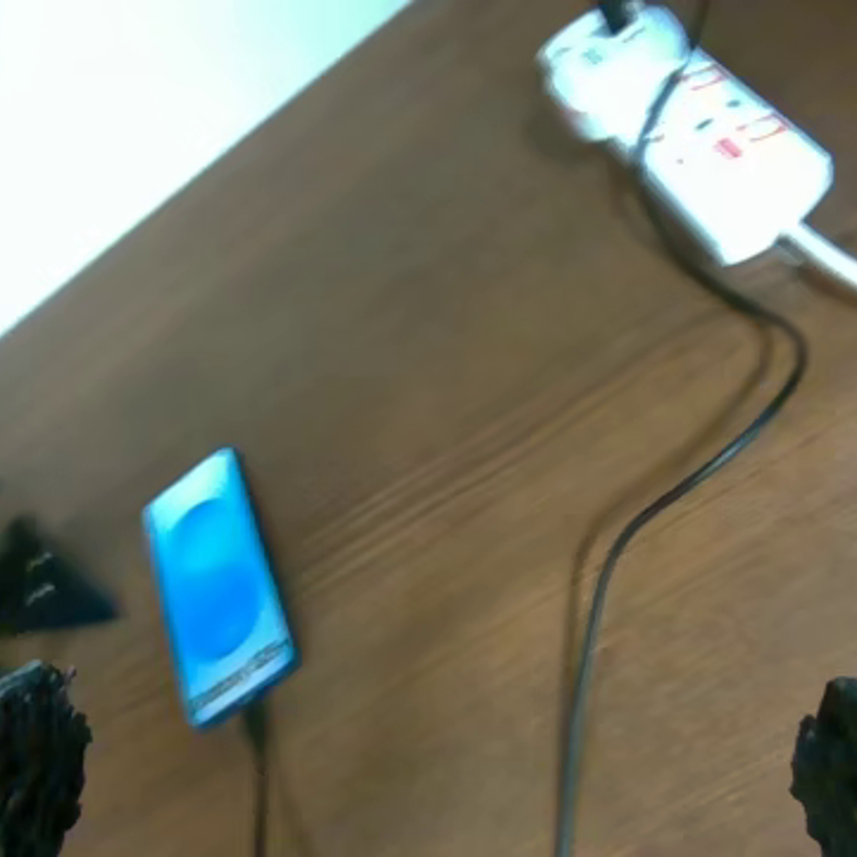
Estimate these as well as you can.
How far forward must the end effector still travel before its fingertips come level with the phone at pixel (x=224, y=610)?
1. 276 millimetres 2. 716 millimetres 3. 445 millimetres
1
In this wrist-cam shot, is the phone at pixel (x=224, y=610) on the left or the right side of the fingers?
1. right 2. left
2
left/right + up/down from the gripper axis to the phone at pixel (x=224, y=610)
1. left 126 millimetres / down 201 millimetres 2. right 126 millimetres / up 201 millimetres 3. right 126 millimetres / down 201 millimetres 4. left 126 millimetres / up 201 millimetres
1
